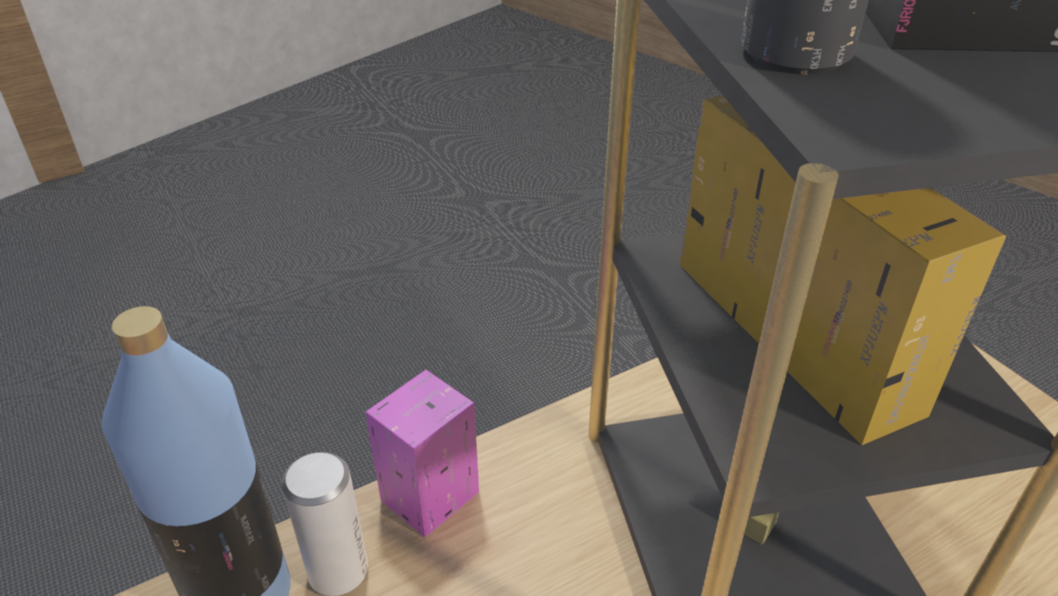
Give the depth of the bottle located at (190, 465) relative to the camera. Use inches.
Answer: 23.1 inches.
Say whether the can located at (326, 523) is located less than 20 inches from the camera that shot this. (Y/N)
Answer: N.
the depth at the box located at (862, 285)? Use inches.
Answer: 20.3 inches.
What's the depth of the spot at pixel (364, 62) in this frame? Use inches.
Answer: 144.7 inches.
